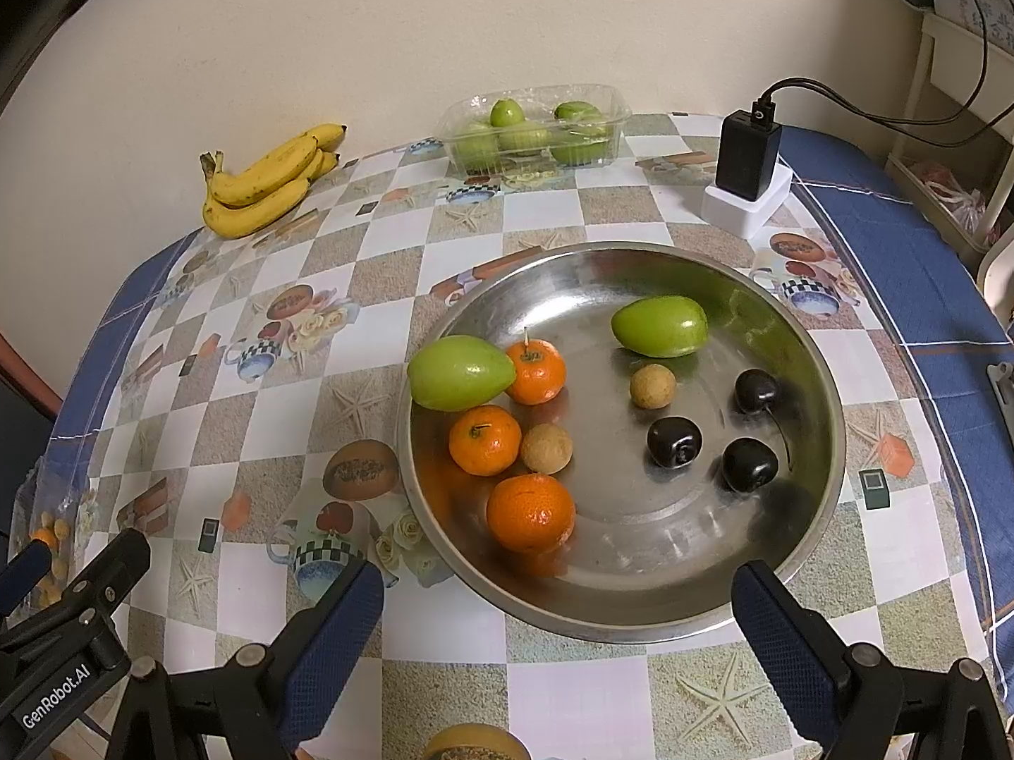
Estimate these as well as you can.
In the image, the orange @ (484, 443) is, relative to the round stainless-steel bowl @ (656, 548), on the left.
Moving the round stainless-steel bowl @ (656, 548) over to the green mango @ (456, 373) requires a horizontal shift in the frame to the left.
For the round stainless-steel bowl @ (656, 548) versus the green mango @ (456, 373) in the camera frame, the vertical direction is down.
